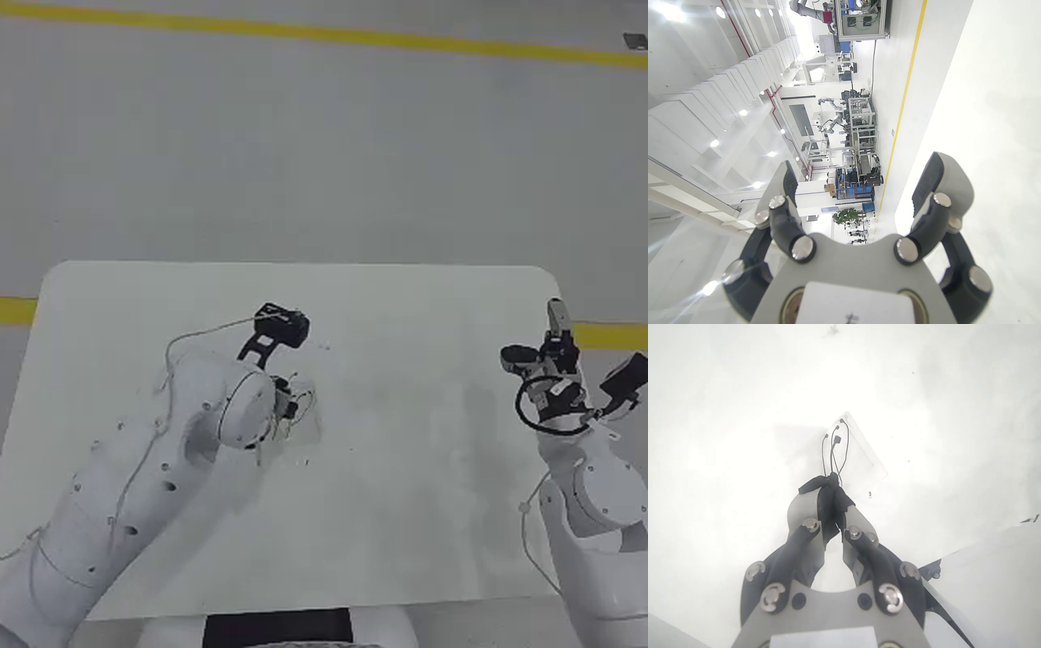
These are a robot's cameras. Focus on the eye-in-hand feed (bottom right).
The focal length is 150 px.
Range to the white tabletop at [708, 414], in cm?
That's 18.5 centimetres.
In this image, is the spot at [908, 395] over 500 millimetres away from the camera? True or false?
false
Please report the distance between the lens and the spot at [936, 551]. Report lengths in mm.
I'd say 317 millimetres.
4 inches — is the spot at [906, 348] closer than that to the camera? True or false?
false
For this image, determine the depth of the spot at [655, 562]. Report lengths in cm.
I'd say 23.2 centimetres.
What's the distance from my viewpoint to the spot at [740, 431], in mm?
196 millimetres from the camera.
